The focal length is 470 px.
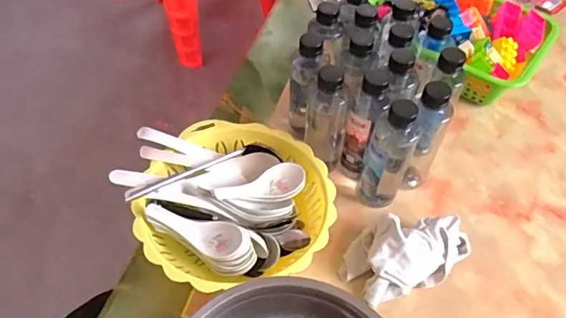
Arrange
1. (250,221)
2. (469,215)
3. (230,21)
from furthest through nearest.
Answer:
(230,21) > (469,215) > (250,221)

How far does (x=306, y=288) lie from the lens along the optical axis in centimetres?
51.9

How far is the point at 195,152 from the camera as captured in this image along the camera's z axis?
0.63 m

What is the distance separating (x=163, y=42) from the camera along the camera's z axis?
166.4cm

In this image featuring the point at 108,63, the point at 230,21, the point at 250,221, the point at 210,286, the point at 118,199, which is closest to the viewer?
the point at 210,286

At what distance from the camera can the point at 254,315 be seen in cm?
52.0

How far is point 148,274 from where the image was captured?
1.964 feet

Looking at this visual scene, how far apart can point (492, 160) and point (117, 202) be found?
3.027ft

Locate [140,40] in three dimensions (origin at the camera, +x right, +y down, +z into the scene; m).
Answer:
(-0.517, -0.432, 1.698)

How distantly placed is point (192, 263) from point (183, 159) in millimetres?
138

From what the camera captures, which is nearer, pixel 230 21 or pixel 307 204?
pixel 307 204

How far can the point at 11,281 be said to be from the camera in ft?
3.70

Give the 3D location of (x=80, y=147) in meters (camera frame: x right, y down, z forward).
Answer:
(-0.584, -0.032, 1.338)

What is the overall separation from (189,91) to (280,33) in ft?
2.39

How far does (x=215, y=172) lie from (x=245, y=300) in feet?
0.61

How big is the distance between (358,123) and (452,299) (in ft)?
0.81

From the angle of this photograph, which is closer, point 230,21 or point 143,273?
point 143,273

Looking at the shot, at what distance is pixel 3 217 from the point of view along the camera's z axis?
124.4 cm

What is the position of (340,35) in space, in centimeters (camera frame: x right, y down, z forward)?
(8.4, -18.0, 68.8)

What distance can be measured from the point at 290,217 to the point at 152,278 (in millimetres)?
193

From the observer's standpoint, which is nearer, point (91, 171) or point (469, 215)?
point (469, 215)

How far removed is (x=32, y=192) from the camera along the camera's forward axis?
128.4 centimetres

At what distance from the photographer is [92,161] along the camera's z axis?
131.1 centimetres
